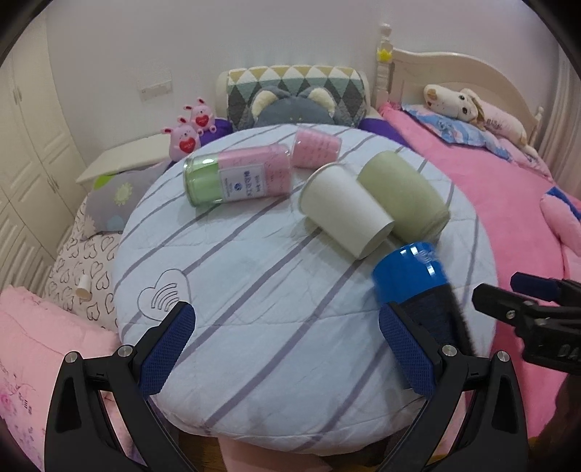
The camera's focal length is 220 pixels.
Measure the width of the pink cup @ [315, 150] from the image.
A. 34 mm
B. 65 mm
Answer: B
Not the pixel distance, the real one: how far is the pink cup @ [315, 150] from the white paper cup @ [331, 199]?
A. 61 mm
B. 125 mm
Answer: B
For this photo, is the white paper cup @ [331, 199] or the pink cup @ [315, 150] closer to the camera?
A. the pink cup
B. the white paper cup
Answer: B
